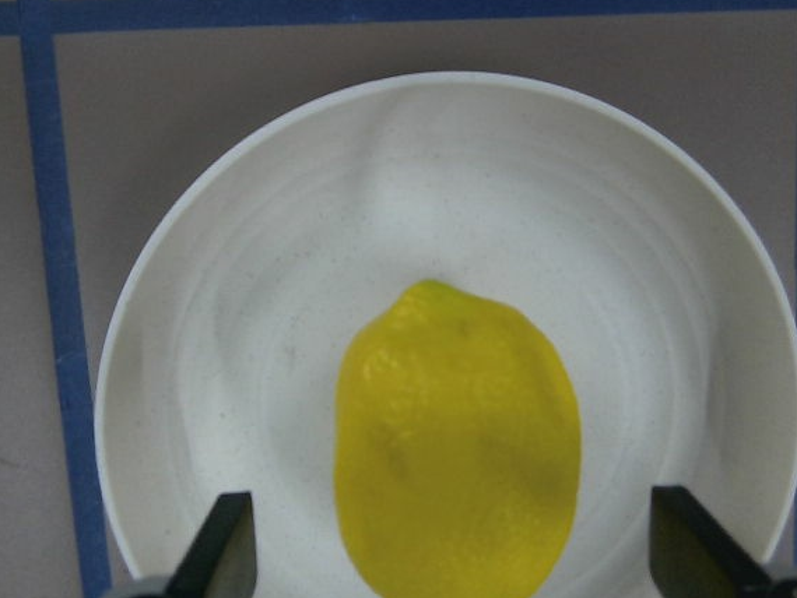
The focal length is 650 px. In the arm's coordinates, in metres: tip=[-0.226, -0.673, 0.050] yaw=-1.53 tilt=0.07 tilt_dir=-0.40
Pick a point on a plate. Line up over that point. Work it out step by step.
Plate: pixel (511, 189)
Where the gripper would land: (447, 503)
Offset right in the image ≈ 0.023 m
Offset up in the image ≈ 0.079 m
Image right, in the arm's axes = (cos(yaw), sin(yaw)) = (cos(-1.53), sin(-1.53)) = (0.041, -0.999)
Image up, in the arm's axes = (-sin(yaw), cos(yaw)) = (0.999, 0.041)
Move = offset right × image right + offset up × image up = 0.023 × (0.041, -0.999) + 0.079 × (0.999, 0.041) = (0.080, -0.020) m
New position = tip + move = (-0.226, -0.673) + (0.080, -0.020) = (-0.146, -0.693) m
Length of the move = √(0.080² + (-0.020)²) = 0.082 m
Lined up before the move (within 0.02 m)? 0.082 ≥ 0.02, so no
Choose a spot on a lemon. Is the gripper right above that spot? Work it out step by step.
Lemon: pixel (457, 422)
Where the gripper would land: (447, 503)
Offset right in the image ≈ 0.001 m
Offset up in the image ≈ 0.024 m
Image right, in the arm's axes = (cos(yaw), sin(yaw)) = (cos(-1.53), sin(-1.53)) = (0.041, -0.999)
Image up, in the arm's axes = (-sin(yaw), cos(yaw)) = (0.999, 0.041)
Move = offset right × image right + offset up × image up = 0.001 × (0.041, -0.999) + 0.024 × (0.999, 0.041) = (0.024, 0.000) m
New position = tip + move = (-0.226, -0.673) + (0.024, 0.000) = (-0.202, -0.673) m
Length of the move = √(0.024² + 0.000²) = 0.024 m
Lined up (within 0.02 m)? 0.024 ≥ 0.02, so no
